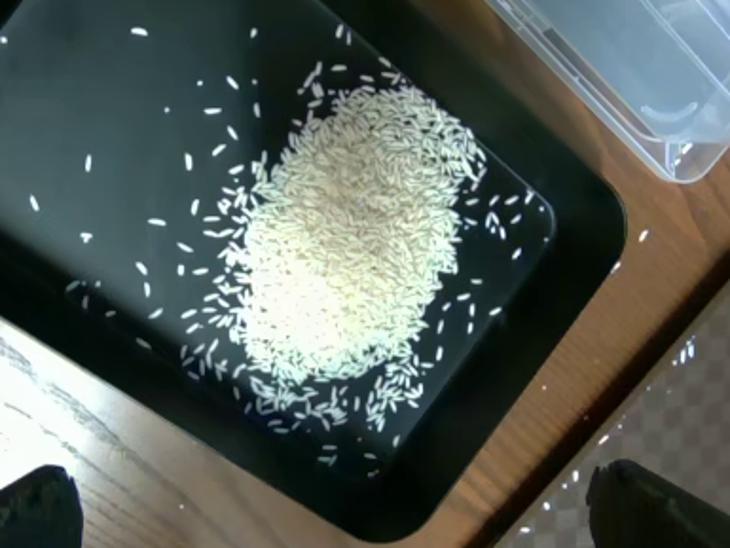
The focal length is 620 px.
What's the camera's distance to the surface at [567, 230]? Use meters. approximately 0.307 m
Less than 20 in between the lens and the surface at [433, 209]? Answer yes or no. yes
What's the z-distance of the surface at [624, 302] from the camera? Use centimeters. approximately 33.1 cm
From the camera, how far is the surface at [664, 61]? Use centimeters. approximately 25.8 cm
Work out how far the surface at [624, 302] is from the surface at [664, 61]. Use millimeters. approximately 126 mm
